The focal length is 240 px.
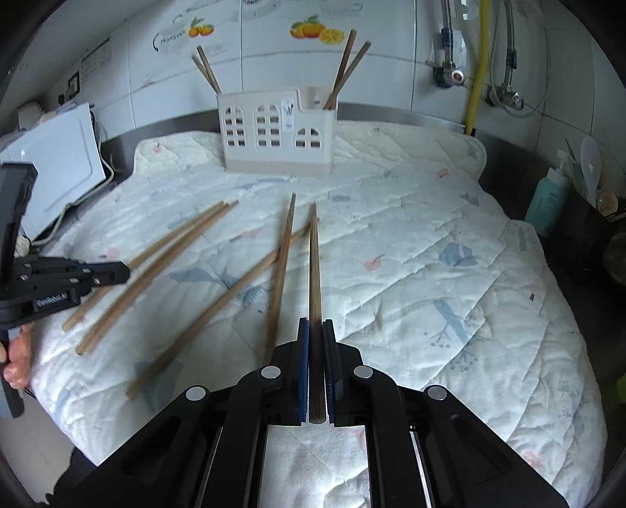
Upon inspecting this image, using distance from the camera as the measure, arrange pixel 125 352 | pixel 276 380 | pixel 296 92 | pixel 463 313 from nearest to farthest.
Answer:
pixel 276 380 → pixel 125 352 → pixel 463 313 → pixel 296 92

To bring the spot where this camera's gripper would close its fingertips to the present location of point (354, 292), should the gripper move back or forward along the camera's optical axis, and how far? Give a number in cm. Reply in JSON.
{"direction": "forward", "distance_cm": 5.1}

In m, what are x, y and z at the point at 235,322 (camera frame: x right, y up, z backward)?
(-0.053, -0.040, -0.159)

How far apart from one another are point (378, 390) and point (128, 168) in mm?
758

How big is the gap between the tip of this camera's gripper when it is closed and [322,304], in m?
0.043

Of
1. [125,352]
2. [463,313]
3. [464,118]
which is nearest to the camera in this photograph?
[125,352]

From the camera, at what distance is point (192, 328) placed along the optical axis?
151mm

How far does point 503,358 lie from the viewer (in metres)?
0.125

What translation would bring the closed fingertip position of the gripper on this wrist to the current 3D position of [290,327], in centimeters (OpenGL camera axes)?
(-1.6, -0.5, -2.7)

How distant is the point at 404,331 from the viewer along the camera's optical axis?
0.497ft

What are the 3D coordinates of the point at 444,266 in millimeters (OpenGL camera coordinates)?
(123, -1, -200)

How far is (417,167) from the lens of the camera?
0.393 meters

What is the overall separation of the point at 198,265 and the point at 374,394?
0.188m

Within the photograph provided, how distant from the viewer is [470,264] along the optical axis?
0.201 meters

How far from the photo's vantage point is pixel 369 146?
1.281ft

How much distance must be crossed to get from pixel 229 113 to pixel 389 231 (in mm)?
305

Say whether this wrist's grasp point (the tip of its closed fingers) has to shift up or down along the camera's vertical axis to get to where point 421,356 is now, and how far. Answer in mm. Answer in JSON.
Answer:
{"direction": "down", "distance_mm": 22}

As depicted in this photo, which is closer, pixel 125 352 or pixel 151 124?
pixel 125 352

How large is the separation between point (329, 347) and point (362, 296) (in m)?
0.089

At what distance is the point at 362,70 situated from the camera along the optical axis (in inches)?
12.77

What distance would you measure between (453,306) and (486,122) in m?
0.430

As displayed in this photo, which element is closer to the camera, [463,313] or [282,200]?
[463,313]

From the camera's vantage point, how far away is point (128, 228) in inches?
10.01

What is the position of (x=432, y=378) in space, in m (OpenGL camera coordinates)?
(0.075, -0.070, -0.125)

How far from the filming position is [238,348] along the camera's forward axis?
143 millimetres

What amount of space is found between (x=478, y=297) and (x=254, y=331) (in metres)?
0.183
